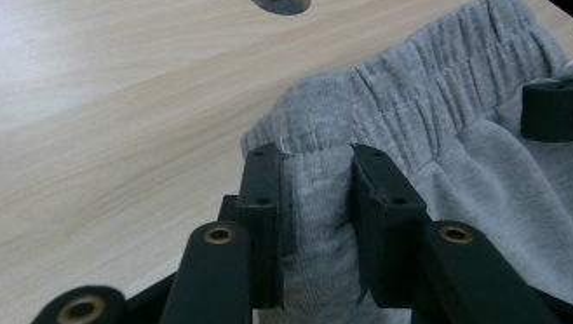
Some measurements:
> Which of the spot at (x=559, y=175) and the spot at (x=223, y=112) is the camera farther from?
the spot at (x=223, y=112)
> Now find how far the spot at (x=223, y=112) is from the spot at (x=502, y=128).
144 millimetres
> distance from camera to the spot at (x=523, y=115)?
153 millimetres
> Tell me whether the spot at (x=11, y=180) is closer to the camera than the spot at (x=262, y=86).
yep
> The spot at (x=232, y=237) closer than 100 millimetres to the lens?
yep
